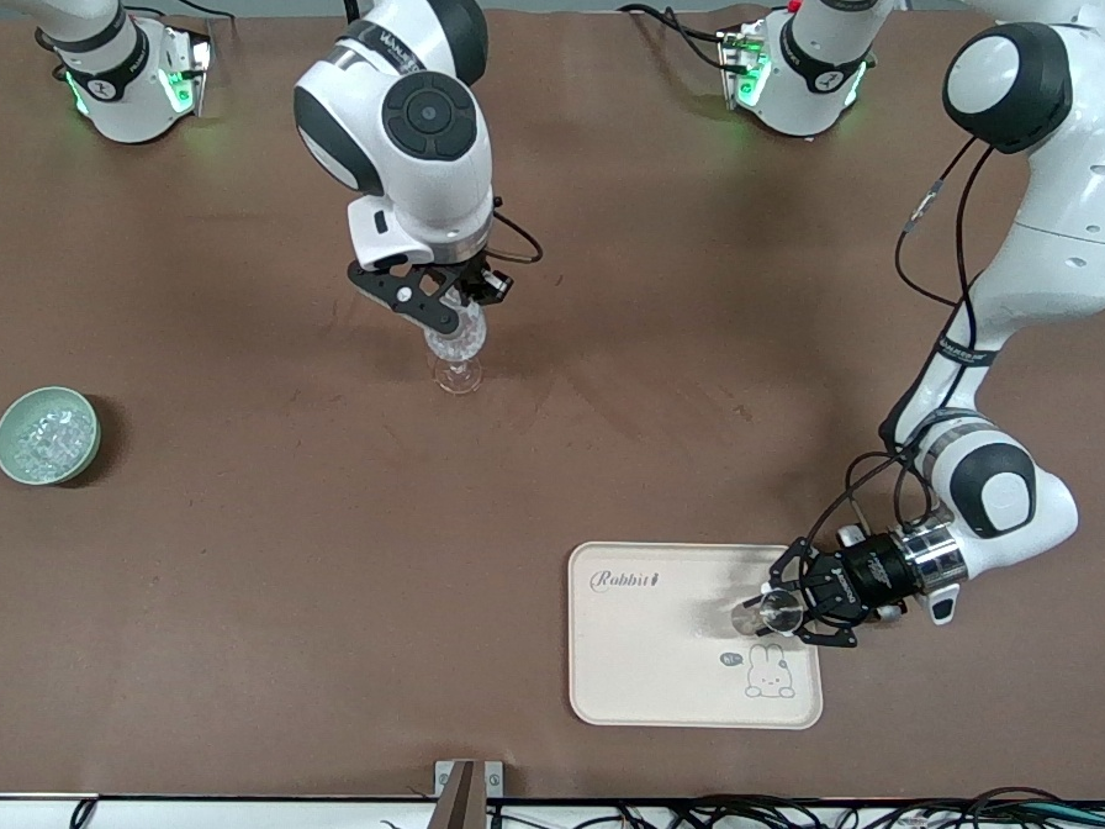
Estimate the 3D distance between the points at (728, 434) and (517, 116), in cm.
59.1
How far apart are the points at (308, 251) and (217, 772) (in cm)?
71.4
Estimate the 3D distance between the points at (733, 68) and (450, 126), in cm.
91.5
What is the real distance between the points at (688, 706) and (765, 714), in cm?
9.2
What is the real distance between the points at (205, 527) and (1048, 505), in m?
0.988
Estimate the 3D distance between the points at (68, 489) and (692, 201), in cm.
98.9
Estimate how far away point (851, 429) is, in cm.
110.5
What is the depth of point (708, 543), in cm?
105.1
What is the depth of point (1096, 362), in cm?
113.2
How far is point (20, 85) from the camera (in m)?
1.340
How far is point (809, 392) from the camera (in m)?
1.123
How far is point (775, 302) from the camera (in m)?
1.176
